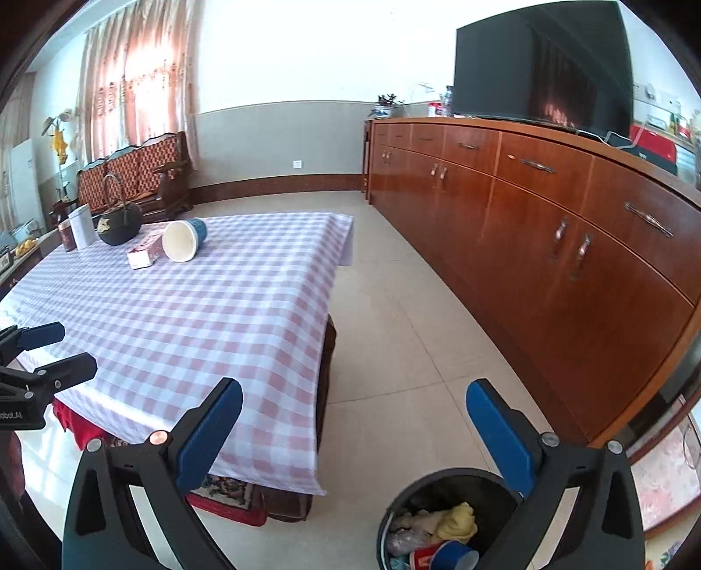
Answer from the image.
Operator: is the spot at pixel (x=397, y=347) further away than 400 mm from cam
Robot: Yes.
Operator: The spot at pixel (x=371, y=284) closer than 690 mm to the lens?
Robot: No.
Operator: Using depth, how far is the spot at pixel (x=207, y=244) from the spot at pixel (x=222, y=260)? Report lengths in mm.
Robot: 97 mm.
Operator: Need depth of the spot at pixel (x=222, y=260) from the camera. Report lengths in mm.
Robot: 401 mm.
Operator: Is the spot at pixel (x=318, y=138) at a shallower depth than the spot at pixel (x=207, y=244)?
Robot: No.
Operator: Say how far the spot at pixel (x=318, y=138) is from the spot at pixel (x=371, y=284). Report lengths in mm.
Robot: 1930 mm.
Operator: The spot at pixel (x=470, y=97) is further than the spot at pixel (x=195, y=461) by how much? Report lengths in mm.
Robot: 1003 mm.
